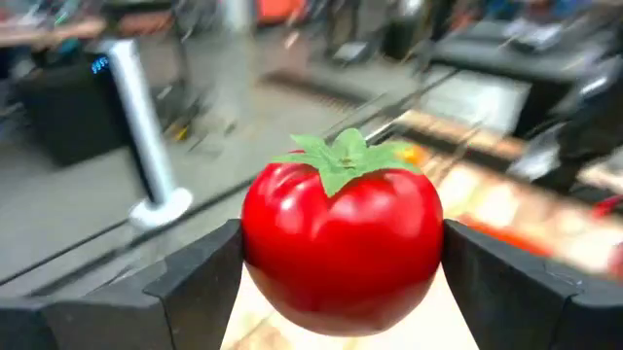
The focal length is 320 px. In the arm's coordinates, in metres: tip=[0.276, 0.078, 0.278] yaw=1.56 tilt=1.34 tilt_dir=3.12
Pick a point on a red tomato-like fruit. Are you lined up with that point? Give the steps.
Red tomato-like fruit: pixel (343, 244)
Where the gripper would land, going straight down: (343, 232)
Gap right in the picture ≈ -0.003 m
Gap up in the picture ≈ -0.019 m
Picture right, in the arm's axes = (cos(yaw), sin(yaw)) = (cos(1.56), sin(1.56)) = (0.011, 1.000)
Picture up, in the arm's axes = (-sin(yaw), cos(yaw)) = (-1.000, 0.011)
Move = gap right × picture right + gap up × picture up = -0.003 × (0.011, 1.000) + (-0.019) × (-1.000, 0.011) = (0.019, -0.003) m
Goal = tip + move = (0.276, 0.078) + (0.019, -0.003) = (0.295, 0.075) m
Length of the move = √(0.019² + (-0.003)²) = 0.019 m
Lined up (within 0.02 m)? 0.019 < 0.02, so yes
